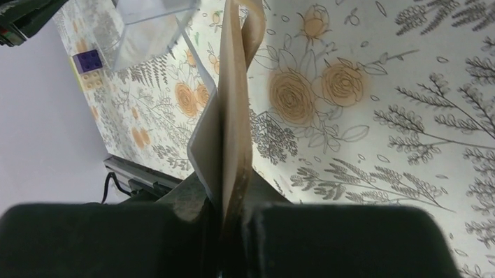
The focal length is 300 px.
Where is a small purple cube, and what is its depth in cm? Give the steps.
Location: (88, 61)
Opposite edges: (75, 65), (99, 58)
Span in pixels = √((99 - 75)² + (65 - 58)²) = 25 px
True span ≈ 3.9 cm
Distance = focal length × true span / span in pixels = 300 × 3.9 / 25 = 46.8 cm
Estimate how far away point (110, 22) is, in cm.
41.3
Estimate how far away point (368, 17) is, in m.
0.150
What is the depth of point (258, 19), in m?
0.100
